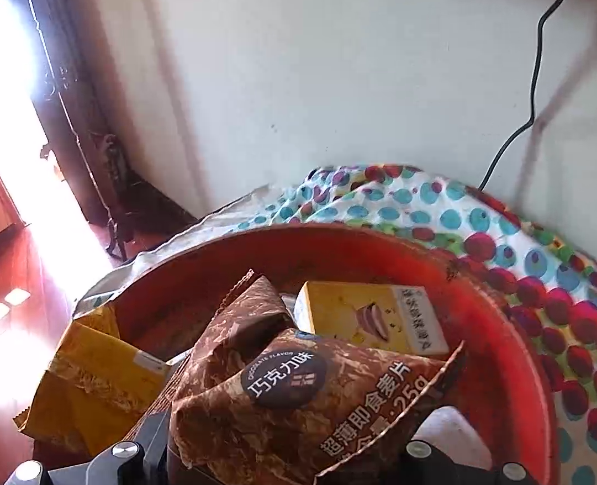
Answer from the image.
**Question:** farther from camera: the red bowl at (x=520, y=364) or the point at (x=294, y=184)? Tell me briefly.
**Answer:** The point at (x=294, y=184), by depth.

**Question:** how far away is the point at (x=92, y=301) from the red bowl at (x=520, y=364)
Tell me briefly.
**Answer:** About 60.2 cm.

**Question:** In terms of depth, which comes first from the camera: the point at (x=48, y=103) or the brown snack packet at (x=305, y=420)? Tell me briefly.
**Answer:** Should be the brown snack packet at (x=305, y=420).

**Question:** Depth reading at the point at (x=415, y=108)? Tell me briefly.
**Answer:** Estimated at 40.5 cm.

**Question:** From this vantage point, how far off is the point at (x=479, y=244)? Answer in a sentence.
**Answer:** I'd say 29.9 cm.

